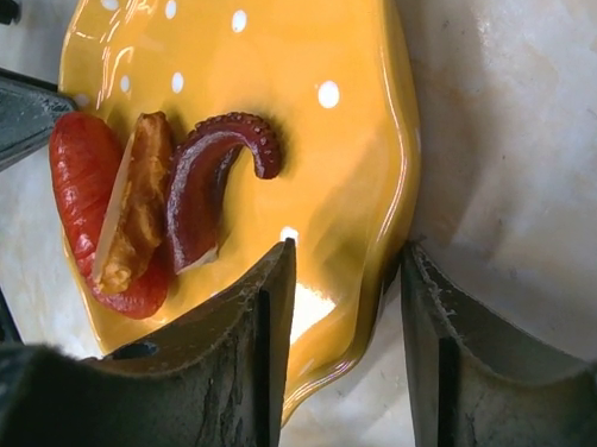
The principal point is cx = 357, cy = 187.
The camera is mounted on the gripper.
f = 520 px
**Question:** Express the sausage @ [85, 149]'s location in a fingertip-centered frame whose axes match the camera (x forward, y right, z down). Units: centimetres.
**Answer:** (5.9, -10.7, -3.6)

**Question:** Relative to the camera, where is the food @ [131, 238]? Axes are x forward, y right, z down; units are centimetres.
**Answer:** (18.2, -8.0, 1.8)

